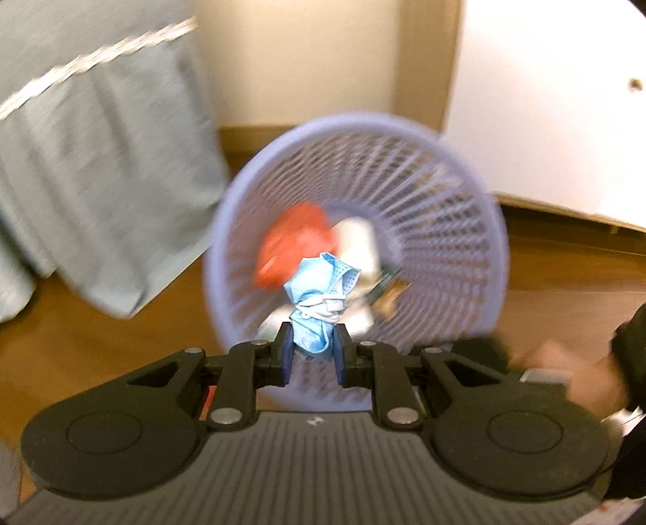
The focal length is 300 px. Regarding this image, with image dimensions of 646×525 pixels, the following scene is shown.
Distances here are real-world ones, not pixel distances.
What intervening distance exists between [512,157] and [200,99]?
1.447 feet

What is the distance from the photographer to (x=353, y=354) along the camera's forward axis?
111 mm

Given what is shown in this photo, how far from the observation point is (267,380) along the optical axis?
101 millimetres

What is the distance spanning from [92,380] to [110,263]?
0.17 m

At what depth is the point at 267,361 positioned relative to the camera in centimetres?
10.4

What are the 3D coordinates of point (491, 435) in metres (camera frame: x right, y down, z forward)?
(0.034, 0.035, 0.049)

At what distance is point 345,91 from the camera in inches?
21.96

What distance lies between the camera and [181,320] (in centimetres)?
38.6

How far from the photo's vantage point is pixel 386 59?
0.50m

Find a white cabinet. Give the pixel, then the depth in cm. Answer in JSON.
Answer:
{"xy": [544, 101], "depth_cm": 27.4}

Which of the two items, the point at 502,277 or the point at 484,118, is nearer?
the point at 502,277

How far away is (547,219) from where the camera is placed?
545mm

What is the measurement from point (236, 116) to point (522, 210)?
0.67m

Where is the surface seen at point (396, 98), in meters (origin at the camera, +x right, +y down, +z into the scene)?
(0.149, -0.349, 0.554)

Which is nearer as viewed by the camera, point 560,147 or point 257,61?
point 560,147

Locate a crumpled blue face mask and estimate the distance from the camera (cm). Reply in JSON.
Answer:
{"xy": [318, 291], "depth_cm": 15.3}

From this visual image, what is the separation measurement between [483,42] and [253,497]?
15.97 inches

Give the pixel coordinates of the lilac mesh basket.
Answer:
[498,238]

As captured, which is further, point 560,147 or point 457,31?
point 560,147

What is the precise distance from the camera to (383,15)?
424mm
